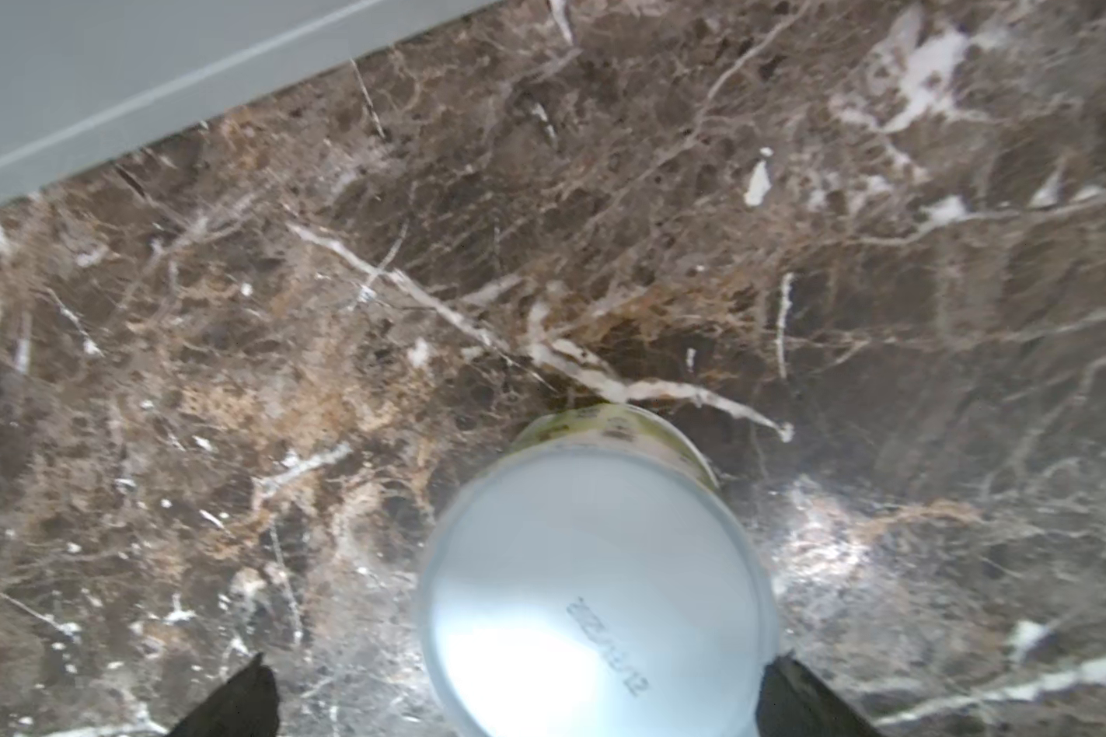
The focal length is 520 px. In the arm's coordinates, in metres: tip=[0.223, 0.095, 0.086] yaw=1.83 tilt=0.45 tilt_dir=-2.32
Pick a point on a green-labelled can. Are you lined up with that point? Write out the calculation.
Green-labelled can: at (591, 625)
Spot straight below the gripper: (533, 644)
Offset right in the picture: about 0.012 m
Offset up in the picture: about 0.005 m
Picture right, in the arm's axes = (cos(yaw), sin(yaw)) = (cos(1.83), sin(1.83)) = (-0.256, 0.967)
Picture up, in the arm's axes = (-sin(yaw), cos(yaw)) = (-0.967, -0.256)
Move = offset right * picture right + offset up * picture up = 0.012 * (-0.256, 0.967) + 0.005 * (-0.967, -0.256) = (-0.008, 0.010) m
New position = tip + move = (0.223, 0.095) + (-0.008, 0.010) = (0.215, 0.105) m
Distance to move = sqrt((-0.008)^2 + 0.010^2) = 0.013 m
Lined up (within 0.02 m)? 0.013 < 0.02, so yes
